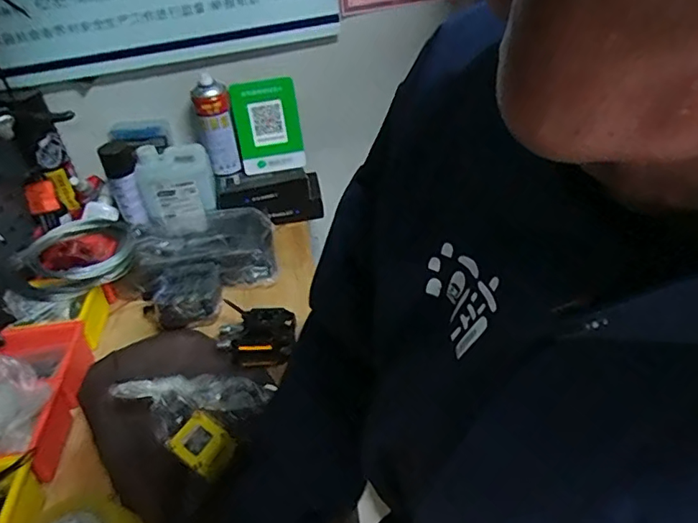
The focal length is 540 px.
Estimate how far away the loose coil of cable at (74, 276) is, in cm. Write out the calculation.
Edges: (9, 289), (136, 240)
Physical size ~ 21.1 cm
Size in pixels = sqrt((136 - 9)**2 + (289 - 240)**2) = 136 px
Depth = focal length * physical size / size in pixels = 540 * 21.1 / 136 = 83.8 cm
